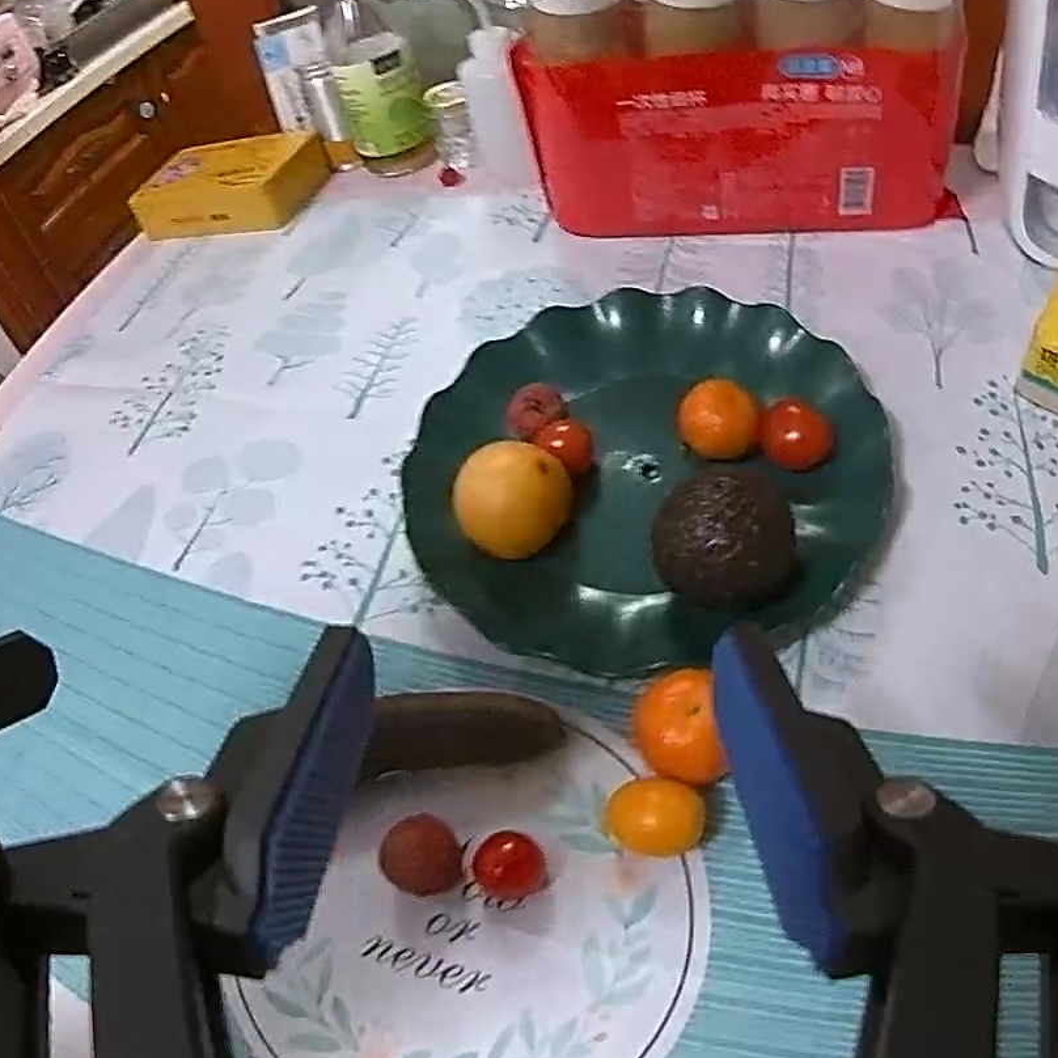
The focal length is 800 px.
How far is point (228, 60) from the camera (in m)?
0.749
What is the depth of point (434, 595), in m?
0.381
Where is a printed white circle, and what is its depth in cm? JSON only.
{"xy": [455, 1025], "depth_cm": 24.1}
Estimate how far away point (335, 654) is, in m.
0.105
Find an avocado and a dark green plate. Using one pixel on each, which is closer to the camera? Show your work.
Avocado: pixel (723, 529), depth: about 30.9 cm
Dark green plate: pixel (585, 606), depth: about 35.4 cm
Comparison: 30.9 < 35.4
Answer: avocado
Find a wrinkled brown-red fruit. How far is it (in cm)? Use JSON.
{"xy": [418, 854], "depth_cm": 26.8}
